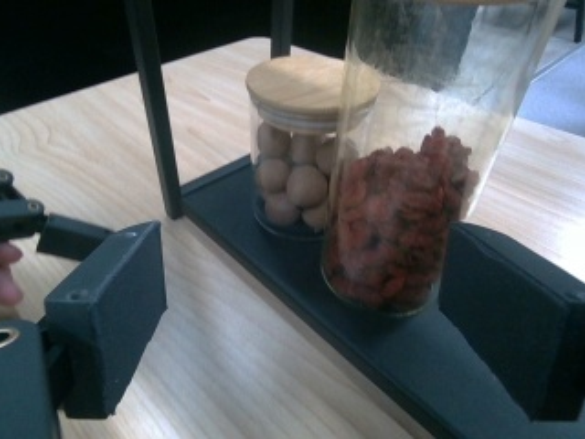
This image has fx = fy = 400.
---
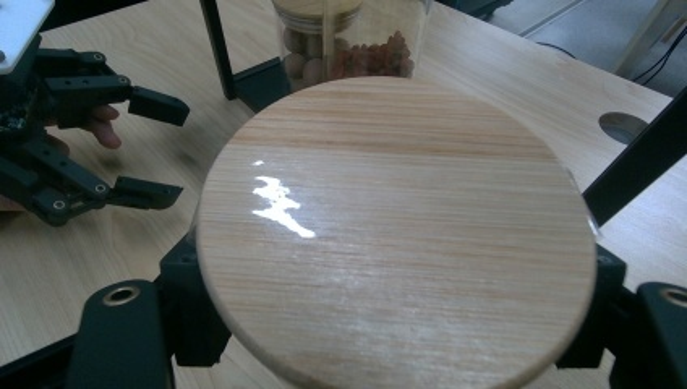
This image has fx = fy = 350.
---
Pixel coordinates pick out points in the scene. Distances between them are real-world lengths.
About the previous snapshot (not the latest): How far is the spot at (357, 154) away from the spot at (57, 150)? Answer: They're about 283 millimeters apart.
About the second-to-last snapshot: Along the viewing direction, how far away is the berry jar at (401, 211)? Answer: 157 millimeters.
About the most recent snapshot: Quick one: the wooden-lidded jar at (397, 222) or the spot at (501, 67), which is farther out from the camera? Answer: Farther: the spot at (501, 67)
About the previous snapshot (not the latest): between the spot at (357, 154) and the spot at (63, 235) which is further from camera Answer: the spot at (63, 235)
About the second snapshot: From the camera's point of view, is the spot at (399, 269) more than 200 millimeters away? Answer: No.
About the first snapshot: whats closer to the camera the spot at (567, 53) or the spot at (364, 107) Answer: The spot at (364, 107).
